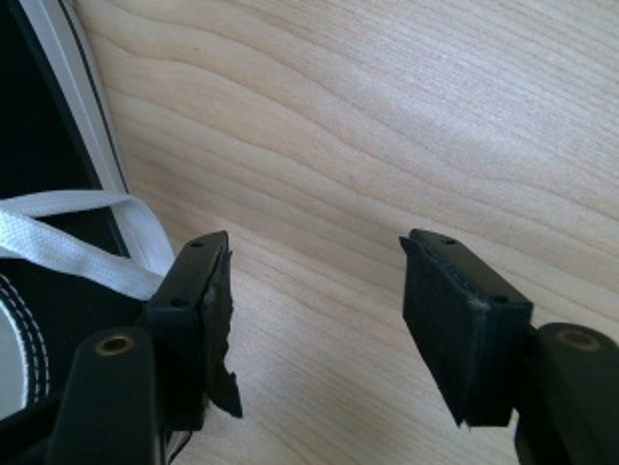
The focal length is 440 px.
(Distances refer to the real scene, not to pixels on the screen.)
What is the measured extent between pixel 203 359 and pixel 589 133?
15.1cm

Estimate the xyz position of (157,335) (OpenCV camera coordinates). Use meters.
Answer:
(-0.024, 0.016, 0.068)

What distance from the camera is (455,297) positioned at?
77 millimetres

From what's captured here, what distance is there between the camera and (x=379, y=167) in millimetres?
157

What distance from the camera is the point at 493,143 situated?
0.511ft

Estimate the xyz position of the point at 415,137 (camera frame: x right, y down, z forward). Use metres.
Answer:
(0.037, -0.034, 0.157)

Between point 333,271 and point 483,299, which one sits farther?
point 333,271

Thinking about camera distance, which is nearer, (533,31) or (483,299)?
(483,299)

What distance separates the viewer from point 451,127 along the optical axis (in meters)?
0.156

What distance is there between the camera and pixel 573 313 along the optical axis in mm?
154

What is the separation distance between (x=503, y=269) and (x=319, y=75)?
0.095 m

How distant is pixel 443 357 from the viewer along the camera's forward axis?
8.2 cm

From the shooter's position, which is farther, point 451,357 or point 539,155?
point 539,155

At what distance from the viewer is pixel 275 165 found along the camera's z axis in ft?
0.522

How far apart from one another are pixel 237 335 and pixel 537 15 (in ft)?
0.509

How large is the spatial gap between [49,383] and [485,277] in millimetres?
99

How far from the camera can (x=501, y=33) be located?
6.13 inches
